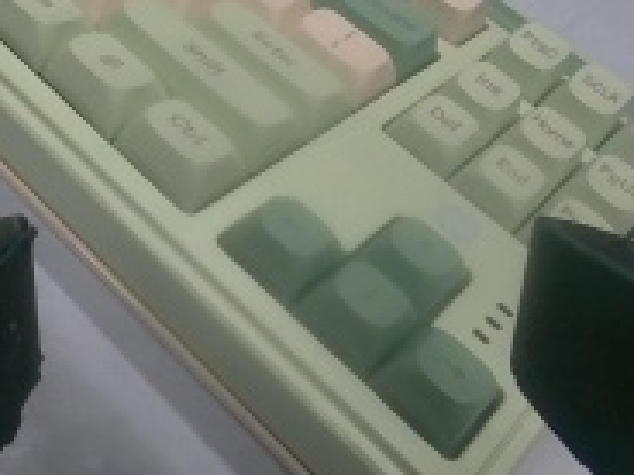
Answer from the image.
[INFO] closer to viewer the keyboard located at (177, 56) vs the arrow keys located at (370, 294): The arrow keys
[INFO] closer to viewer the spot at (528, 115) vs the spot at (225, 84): The spot at (225, 84)
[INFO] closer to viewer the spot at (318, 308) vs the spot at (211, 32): The spot at (318, 308)
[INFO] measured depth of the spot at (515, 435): 140 millimeters
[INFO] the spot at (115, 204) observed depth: 141 millimeters
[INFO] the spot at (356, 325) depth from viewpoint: 134 millimeters
